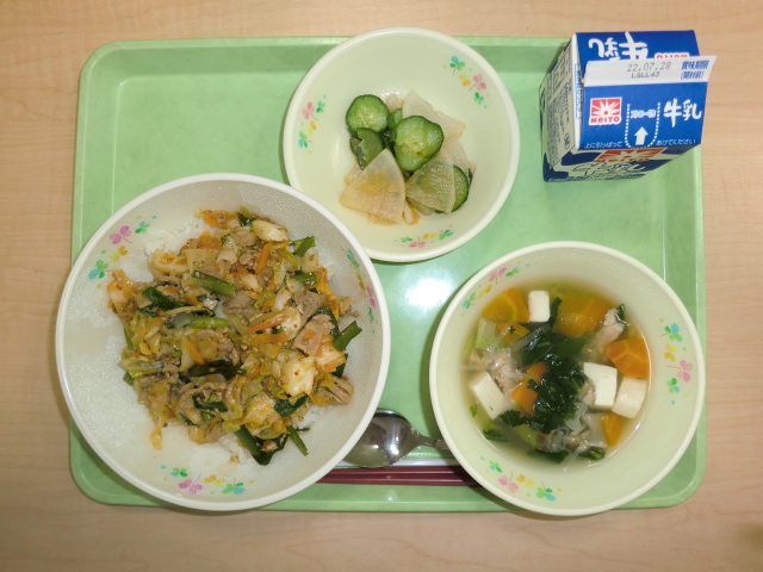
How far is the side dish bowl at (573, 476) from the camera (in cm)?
30.0
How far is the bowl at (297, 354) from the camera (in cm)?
30.0
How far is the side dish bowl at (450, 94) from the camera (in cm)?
31.2
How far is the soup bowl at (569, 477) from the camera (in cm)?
30.0
